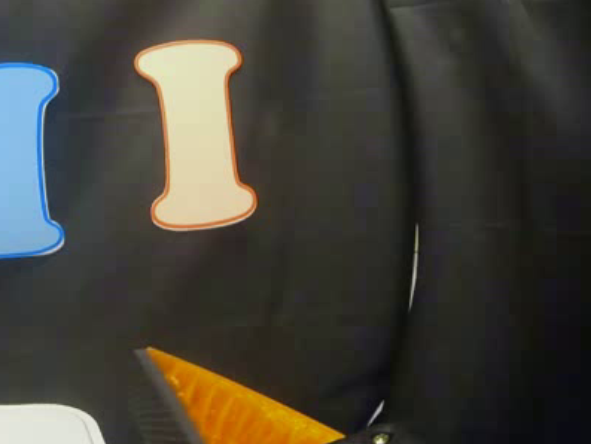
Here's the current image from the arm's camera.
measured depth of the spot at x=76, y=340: 58.3 centimetres
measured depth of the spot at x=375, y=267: 84.8 centimetres
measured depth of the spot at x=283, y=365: 79.1 centimetres
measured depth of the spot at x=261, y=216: 72.1 centimetres
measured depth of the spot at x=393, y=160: 82.8 centimetres
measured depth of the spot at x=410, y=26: 78.0 centimetres
